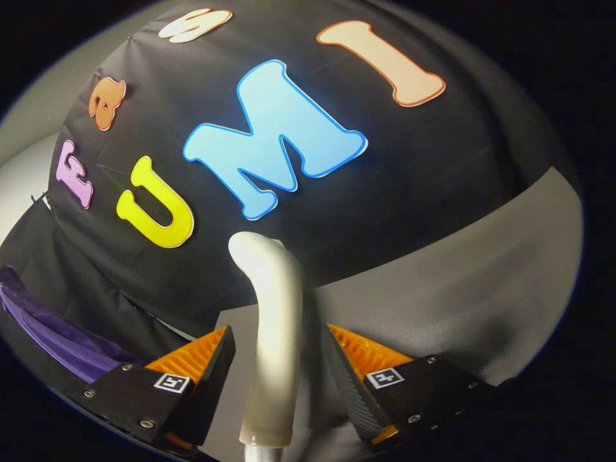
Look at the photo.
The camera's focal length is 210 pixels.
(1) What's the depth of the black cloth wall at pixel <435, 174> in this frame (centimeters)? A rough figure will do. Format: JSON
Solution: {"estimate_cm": 40}
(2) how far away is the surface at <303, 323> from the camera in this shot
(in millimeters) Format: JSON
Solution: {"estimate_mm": 197}
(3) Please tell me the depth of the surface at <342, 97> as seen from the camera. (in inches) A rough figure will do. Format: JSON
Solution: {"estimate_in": 13}
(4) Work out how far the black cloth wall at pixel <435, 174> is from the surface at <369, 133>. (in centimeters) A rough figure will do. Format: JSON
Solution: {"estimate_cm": 18}
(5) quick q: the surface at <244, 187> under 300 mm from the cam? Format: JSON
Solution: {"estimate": false}
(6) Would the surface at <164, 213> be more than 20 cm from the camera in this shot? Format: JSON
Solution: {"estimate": true}
